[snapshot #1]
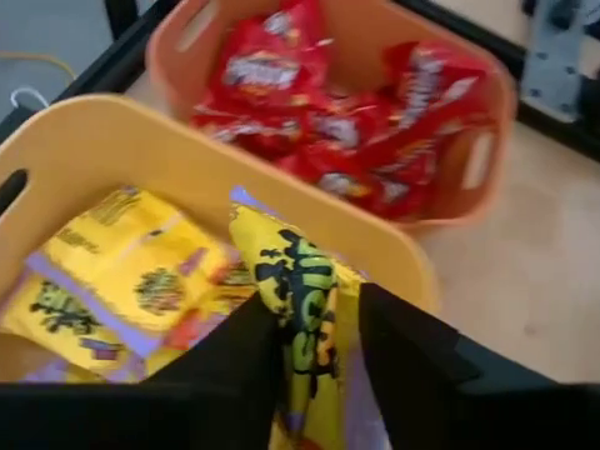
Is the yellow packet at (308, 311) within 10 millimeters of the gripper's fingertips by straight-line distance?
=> No
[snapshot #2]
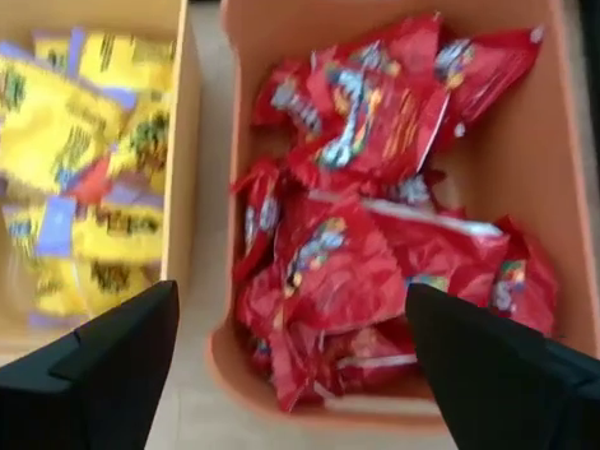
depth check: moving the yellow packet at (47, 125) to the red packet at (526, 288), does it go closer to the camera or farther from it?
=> Closer
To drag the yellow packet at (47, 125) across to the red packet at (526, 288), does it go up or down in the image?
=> Down
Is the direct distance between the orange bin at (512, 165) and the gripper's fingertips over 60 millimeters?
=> Yes
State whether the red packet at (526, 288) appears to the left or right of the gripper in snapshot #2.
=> Right
